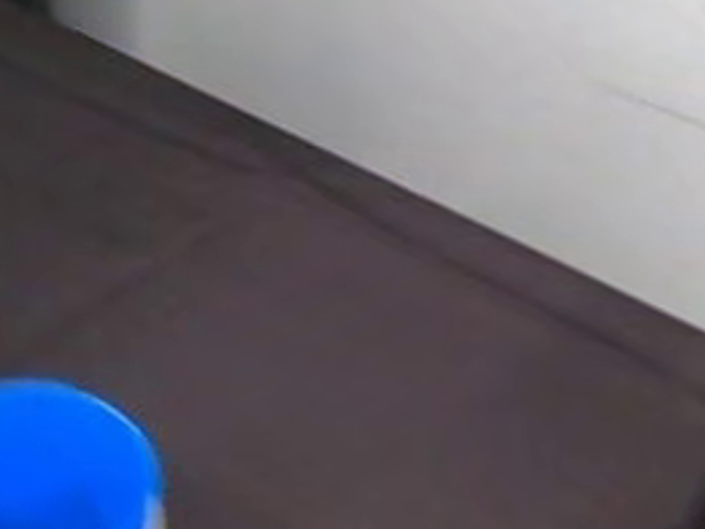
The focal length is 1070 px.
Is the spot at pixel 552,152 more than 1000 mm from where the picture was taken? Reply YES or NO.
NO
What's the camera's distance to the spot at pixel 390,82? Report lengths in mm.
860 mm
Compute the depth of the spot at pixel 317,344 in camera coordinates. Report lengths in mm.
430 mm
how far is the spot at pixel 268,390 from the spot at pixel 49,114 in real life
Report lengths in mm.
234 mm
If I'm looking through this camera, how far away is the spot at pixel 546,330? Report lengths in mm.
442 mm
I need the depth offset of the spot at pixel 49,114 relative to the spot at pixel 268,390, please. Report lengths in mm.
153 mm
